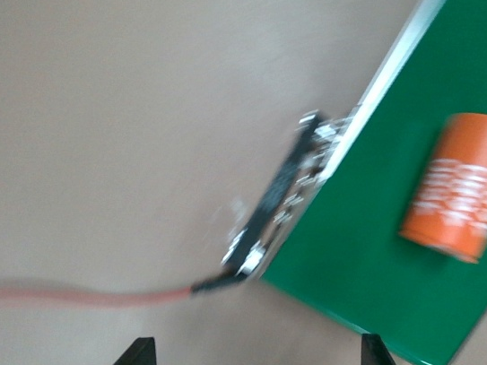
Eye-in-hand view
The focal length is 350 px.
Find the distance between the orange cylinder located at (483, 150) and the camera. No need to be exact. Answer: 205 millimetres.
Tell me whether the orange cylinder located at (483, 150) is left or right of the end effector. Answer: Right.
Given the wrist camera frame, should the end effector be moved up or down to point directly at the orange cylinder located at (483, 150)? Answer: Up.
